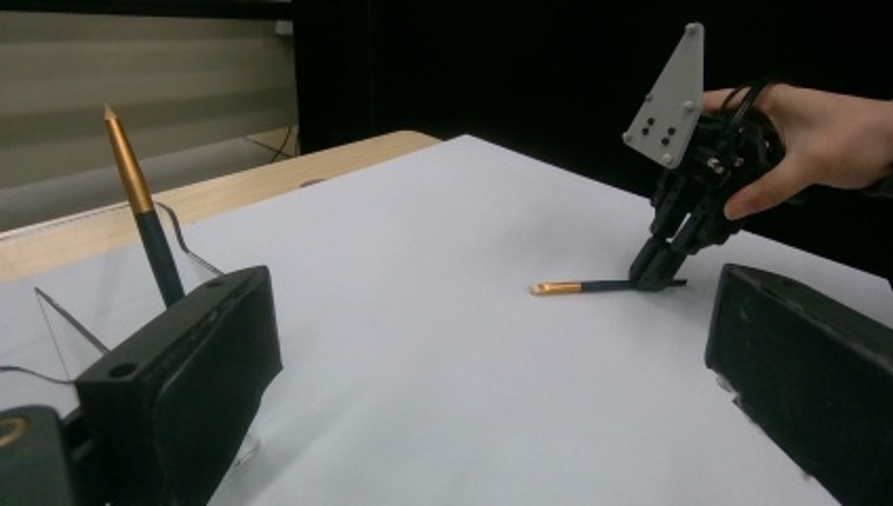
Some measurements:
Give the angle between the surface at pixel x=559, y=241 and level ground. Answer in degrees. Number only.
0
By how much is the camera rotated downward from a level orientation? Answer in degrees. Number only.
31
